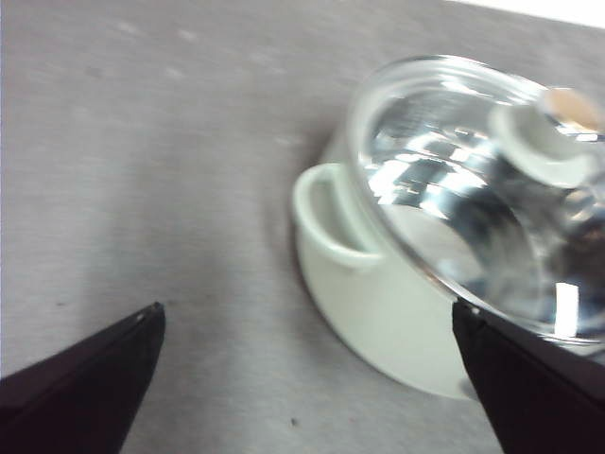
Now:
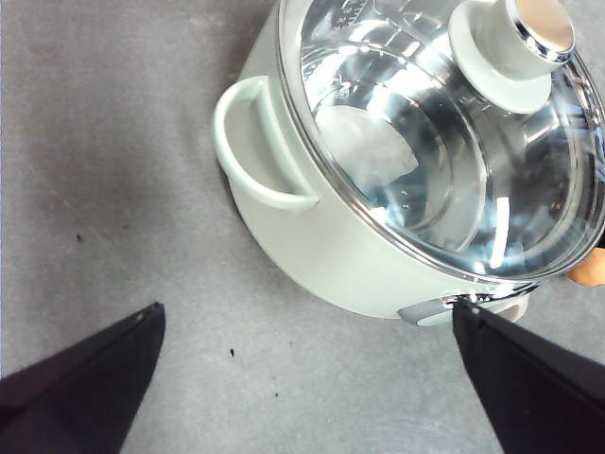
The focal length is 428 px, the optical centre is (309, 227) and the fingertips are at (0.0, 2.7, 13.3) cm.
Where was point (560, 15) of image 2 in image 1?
[589, 112]
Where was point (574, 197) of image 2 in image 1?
out of view
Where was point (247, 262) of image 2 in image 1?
[313, 336]
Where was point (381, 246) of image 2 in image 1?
[435, 299]
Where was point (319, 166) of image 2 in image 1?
[382, 227]
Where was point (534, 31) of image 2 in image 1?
[567, 122]
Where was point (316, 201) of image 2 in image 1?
[378, 260]
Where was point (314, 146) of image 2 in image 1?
[375, 208]
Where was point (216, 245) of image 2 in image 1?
[286, 318]
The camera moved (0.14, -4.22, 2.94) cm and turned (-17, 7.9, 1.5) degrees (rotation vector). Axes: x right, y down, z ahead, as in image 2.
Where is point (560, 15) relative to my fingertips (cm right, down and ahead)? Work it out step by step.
In image 1: (589, 112)
Lens distortion: small
Without the rotation = (589, 112) rotated by (17, -7.9, -1.5) degrees = (536, -32)
Disparity in y = -32 − 15 = -47 px
Pixels from centre = -32 − 227 = -259 px
Depth = (focal length × move down − pixels from centre × move ahead) ÷ disparity = (428 × (-4.22) − (-259) × 2.94) ÷ (-47) = (-1806.16 − (-761.46)) ÷ (-47) = -1044.7 ÷ (-47) = 22.2 cm
Right of the camera = (x − centre x) × depth ÷ focal length = (560 − 309) × 22.2 ÷ 428 = 13.0 cm
Down from the camera = (y − centre y) × depth ÷ focal length = (15 − 227) × 22.2 ÷ 428 = -11.0 cm
From the fingertips = (right, down, depth) − fingertips = (13.0, -11.0, 22.2) − (0.0, 2.7, 13.3) = (13.0, -13.7, 8.9) cm
Between the fingers? no
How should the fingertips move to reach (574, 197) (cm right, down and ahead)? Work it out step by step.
In image 1: out of view, so can't triangulate
Depth ≈ 28.4 cm
Right of the camera ≈ 17.4 cm
Down from the camera ≈ -2.0 cm
From the fingertips = (right, down, depth) − fingertips = (17.4, -2.0, 28.4) − (0.0, 2.7, 13.3) = (17.4, -4.7, 15.1) cm
Between the fingers? no
